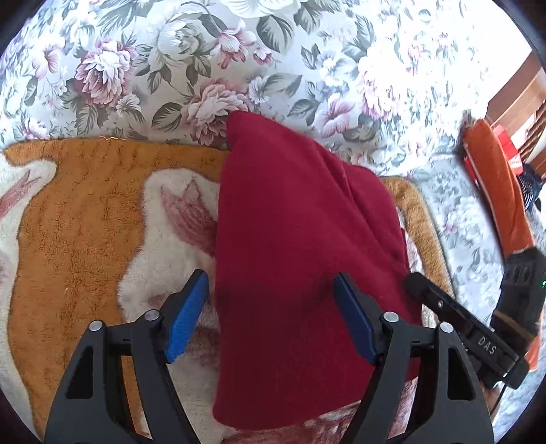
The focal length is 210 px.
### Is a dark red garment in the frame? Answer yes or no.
Yes

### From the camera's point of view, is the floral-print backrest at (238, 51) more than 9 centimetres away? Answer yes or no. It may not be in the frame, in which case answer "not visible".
Yes

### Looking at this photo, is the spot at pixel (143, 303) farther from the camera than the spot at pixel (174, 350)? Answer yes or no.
Yes

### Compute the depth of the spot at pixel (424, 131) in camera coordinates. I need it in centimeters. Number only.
29.7

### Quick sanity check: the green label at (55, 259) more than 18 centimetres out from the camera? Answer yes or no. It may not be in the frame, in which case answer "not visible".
not visible

